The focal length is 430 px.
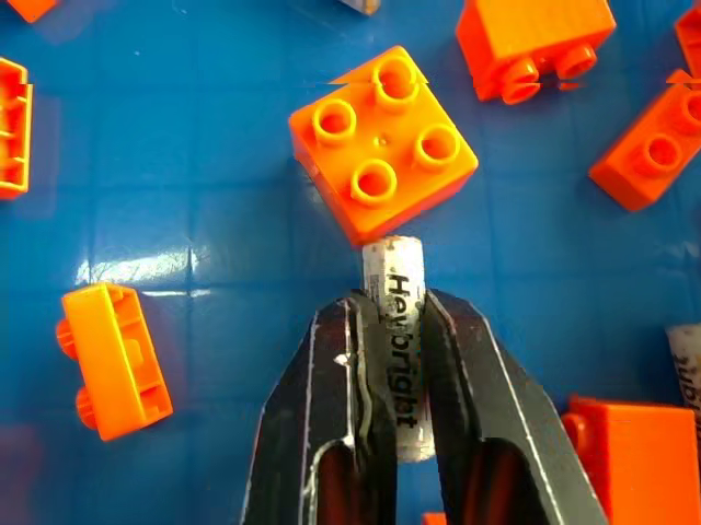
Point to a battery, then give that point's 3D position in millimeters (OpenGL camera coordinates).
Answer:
[394,329], at (10, -14, -89)

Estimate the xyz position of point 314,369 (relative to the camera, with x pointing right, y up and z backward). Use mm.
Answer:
(-5, -17, -68)

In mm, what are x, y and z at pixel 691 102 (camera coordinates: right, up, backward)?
(86, 40, -105)

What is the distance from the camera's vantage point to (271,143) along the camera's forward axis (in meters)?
0.11

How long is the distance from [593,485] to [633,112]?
0.312 ft

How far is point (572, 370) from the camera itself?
0.10m

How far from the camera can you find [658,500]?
87 mm

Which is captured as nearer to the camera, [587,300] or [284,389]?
[284,389]

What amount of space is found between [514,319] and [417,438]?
41 millimetres

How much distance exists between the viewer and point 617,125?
0.376 ft

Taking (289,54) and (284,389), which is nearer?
(284,389)

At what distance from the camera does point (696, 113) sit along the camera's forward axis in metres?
0.11

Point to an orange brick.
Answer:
[383, 143]

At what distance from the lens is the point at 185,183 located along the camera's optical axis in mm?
111

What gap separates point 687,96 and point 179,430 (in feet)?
0.48

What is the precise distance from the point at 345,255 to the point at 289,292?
0.02 m

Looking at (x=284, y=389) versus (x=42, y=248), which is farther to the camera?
(x=42, y=248)

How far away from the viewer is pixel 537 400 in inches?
2.46

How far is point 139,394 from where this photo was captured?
0.297ft
